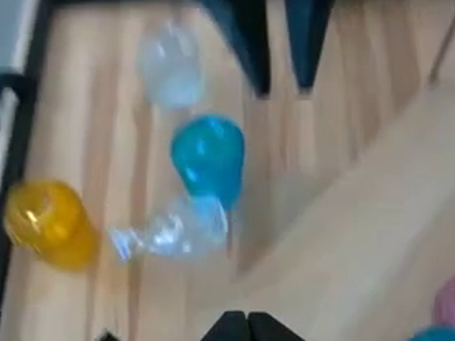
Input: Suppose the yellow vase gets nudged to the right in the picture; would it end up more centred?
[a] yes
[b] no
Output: a
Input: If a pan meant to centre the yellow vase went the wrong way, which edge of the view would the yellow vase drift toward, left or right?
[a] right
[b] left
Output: b
